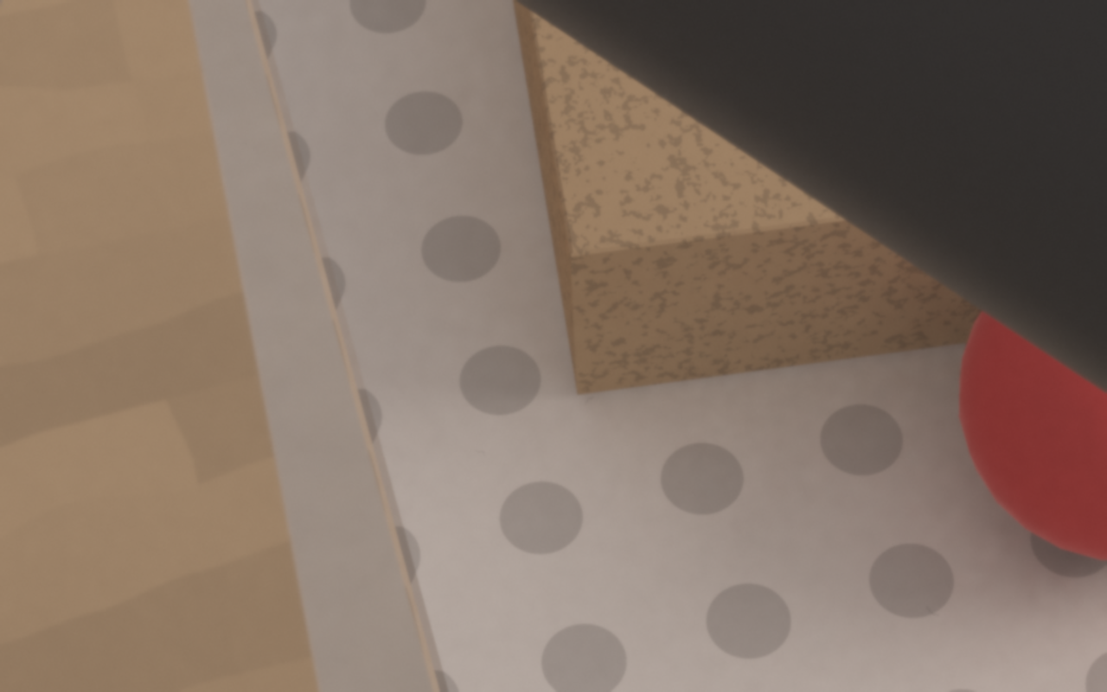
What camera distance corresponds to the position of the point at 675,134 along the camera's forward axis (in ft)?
3.028

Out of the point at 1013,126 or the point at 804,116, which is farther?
the point at 804,116

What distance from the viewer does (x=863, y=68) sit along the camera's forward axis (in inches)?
13.66

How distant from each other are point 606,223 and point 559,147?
0.026 metres

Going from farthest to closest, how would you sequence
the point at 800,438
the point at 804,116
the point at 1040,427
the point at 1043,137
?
the point at 800,438 → the point at 1040,427 → the point at 804,116 → the point at 1043,137

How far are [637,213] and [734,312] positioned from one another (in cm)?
4.4

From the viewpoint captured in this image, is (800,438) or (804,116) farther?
(800,438)

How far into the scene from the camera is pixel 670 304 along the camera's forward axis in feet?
3.053

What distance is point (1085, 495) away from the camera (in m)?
0.882

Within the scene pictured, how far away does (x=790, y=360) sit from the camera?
0.961 meters

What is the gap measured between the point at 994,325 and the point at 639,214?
90 mm

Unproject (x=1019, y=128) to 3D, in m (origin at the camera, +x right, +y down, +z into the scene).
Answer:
(0.042, -0.019, 0.332)

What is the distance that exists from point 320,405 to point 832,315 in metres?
0.513

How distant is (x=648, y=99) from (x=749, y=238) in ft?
0.153

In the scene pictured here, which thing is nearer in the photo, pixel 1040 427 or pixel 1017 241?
pixel 1017 241

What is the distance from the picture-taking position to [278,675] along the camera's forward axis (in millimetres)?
1882

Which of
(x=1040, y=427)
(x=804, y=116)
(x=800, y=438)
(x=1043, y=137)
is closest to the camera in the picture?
(x=1043, y=137)

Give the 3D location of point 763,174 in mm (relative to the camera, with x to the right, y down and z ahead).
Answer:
(52, -42, 916)

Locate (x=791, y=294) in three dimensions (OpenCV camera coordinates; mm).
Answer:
(60, -13, 934)

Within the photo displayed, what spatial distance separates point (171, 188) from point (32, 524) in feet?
0.717

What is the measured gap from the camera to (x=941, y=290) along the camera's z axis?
942 millimetres

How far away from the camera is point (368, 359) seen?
0.970 m

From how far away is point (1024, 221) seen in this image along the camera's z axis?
13.24 inches
